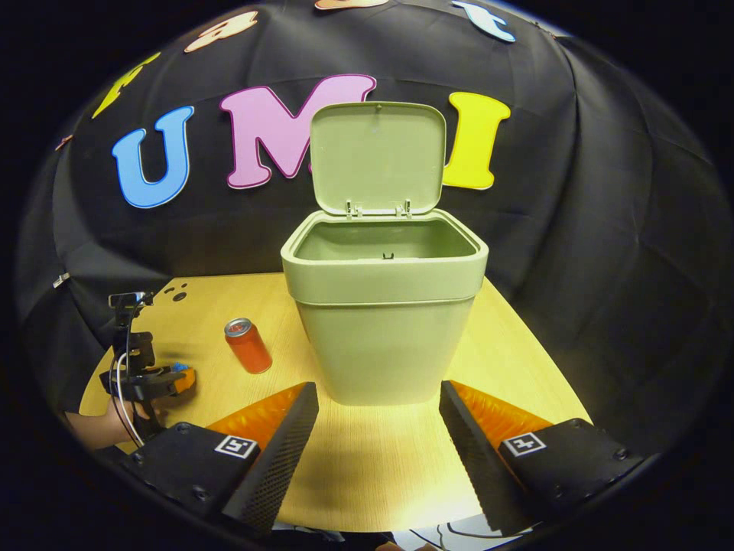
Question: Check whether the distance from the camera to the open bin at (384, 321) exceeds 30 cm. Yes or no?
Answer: no

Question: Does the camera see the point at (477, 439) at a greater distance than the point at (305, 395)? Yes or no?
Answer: no

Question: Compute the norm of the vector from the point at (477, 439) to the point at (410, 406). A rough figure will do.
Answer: 31 cm

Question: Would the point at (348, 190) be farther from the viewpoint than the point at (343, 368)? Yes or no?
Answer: yes

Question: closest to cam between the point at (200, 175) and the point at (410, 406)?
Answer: the point at (410, 406)

